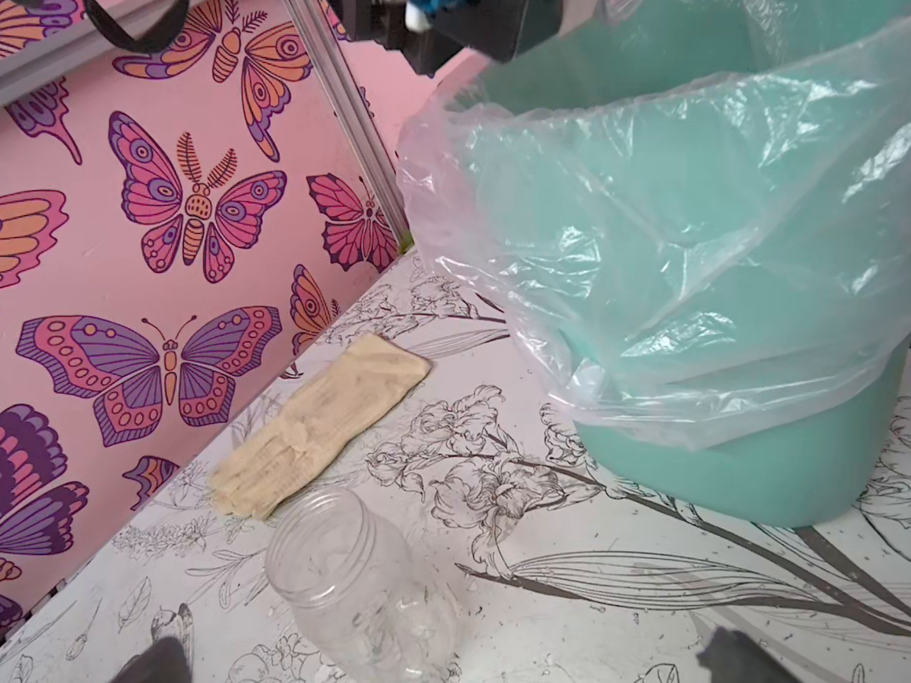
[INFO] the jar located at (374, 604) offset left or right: left: 4 cm
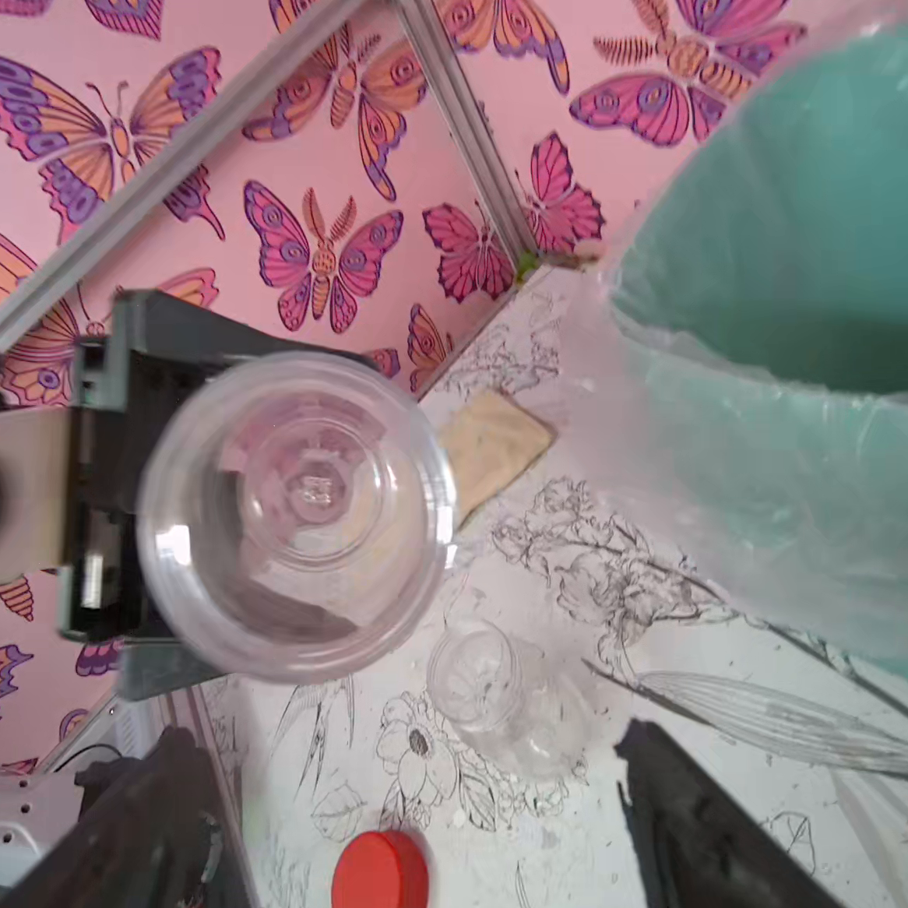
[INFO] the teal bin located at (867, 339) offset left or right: right: 31 cm
